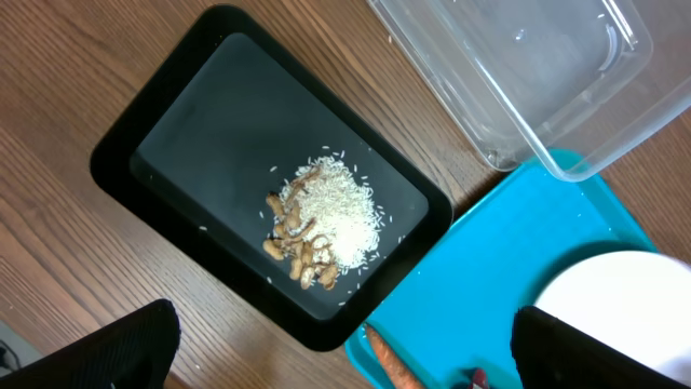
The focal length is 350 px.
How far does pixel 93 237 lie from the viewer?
334 mm

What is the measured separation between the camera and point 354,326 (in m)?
0.322

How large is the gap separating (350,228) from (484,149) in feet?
0.494

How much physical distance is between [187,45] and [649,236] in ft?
1.584

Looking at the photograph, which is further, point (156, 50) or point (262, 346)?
point (262, 346)

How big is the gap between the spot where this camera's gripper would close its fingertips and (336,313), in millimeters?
274

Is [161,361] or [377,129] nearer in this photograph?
[161,361]

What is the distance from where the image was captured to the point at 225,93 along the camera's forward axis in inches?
12.51

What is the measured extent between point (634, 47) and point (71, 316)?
1.993 ft

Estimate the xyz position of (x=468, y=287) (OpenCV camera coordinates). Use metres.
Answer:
(0.125, 0.096, 0.362)

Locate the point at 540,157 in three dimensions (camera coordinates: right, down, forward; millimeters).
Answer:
(134, -26, 241)

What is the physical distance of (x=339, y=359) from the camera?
0.367 metres

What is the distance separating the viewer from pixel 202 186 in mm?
330

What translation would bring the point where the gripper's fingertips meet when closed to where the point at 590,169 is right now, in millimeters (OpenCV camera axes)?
(169, -52, 145)

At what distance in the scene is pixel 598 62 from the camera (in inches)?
13.09

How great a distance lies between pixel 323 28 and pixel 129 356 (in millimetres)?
307

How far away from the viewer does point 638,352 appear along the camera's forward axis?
37.7 centimetres

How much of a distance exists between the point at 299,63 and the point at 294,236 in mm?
154

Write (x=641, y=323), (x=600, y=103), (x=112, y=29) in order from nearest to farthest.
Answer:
(x=112, y=29)
(x=600, y=103)
(x=641, y=323)

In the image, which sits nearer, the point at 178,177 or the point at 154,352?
the point at 154,352

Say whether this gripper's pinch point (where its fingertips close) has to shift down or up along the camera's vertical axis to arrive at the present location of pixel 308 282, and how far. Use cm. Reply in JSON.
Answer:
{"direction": "down", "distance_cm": 5.2}

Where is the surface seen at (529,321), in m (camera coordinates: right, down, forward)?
(0.046, 0.032, 0.088)

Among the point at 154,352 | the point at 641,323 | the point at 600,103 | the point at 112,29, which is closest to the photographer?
the point at 154,352

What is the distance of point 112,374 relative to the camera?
0.070 m

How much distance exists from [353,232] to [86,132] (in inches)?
10.44

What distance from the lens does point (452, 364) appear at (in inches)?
14.72

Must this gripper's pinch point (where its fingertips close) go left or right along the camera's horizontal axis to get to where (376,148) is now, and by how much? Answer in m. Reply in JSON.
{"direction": "right", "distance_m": 0.029}
